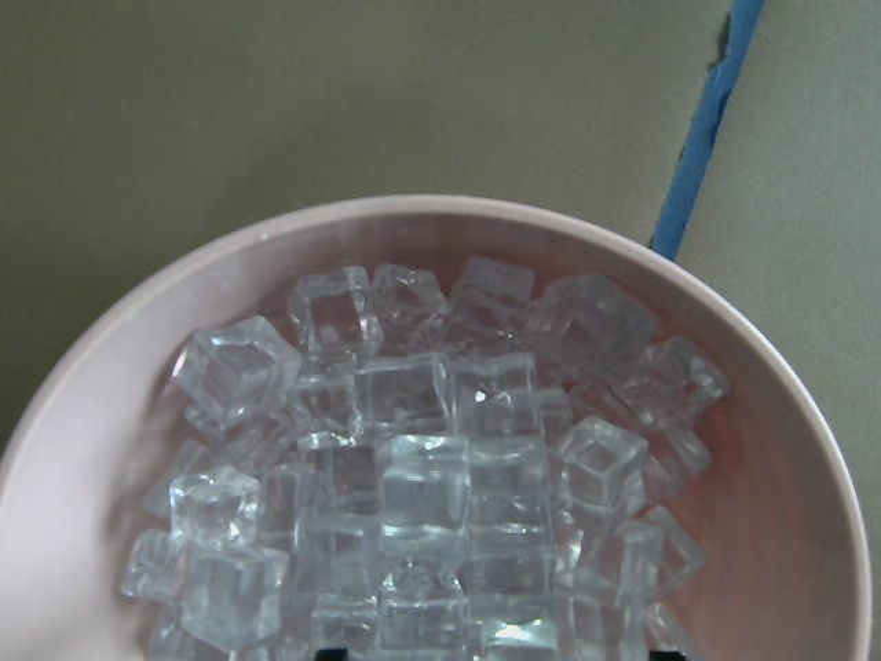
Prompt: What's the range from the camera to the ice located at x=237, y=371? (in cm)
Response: 16.9 centimetres, roughly.

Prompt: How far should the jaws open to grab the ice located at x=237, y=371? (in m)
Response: Approximately 0.030 metres.

